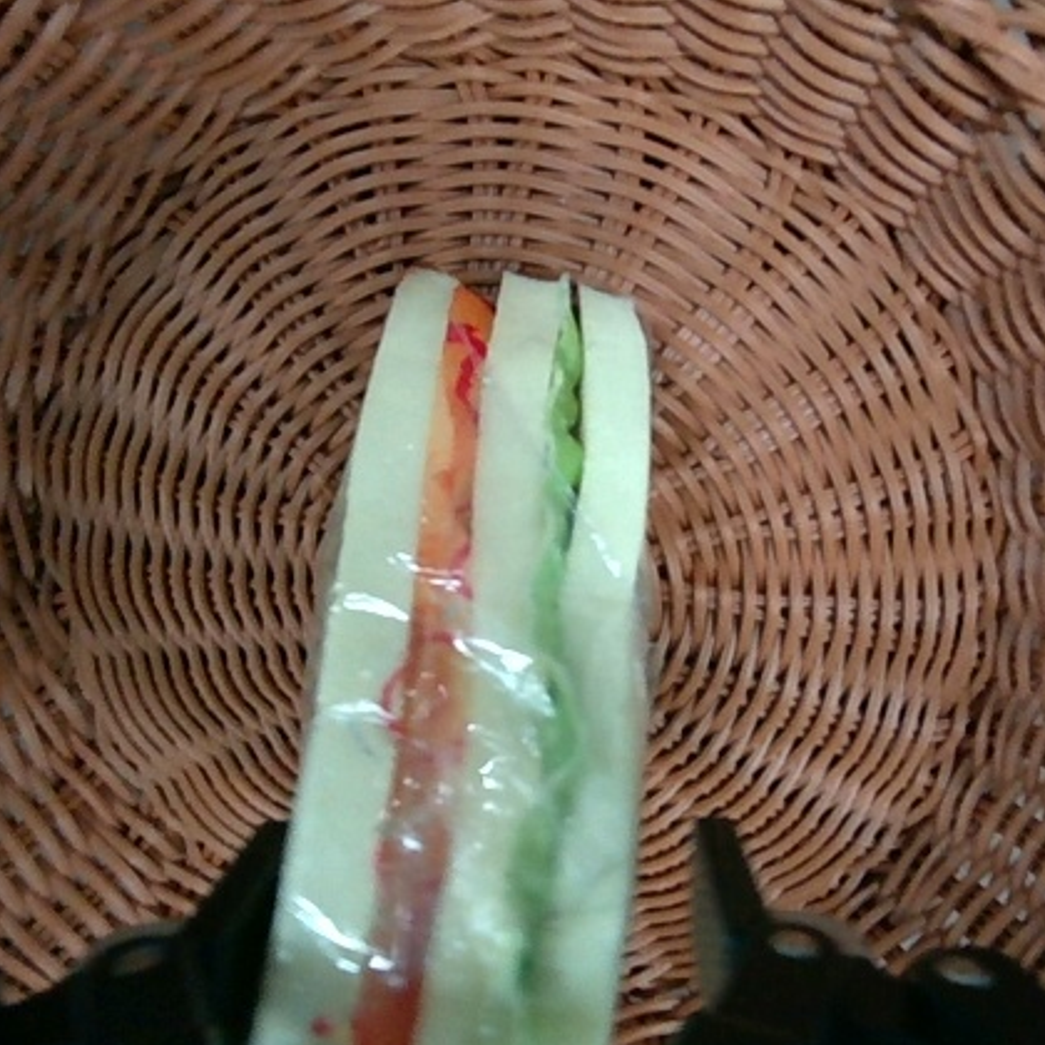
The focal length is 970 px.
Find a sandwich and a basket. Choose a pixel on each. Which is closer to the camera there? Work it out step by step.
Sandwich: at (481, 685), depth ≈ 14.0 cm
Basket: at (949, 488), depth ≈ 20.3 cm
Depths: 14.0 < 20.3
Closer to the camera: sandwich
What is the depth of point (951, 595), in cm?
20.7
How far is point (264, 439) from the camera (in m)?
0.21
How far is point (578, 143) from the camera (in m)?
0.19
